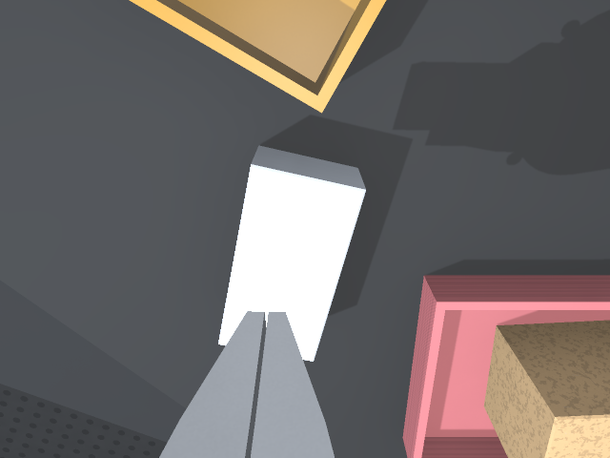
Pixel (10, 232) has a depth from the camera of 20.2 cm.
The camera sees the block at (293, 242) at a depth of 17.0 cm.
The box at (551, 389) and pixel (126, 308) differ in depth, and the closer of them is the box at (551, 389).
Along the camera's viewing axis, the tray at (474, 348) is 22.6 cm out.
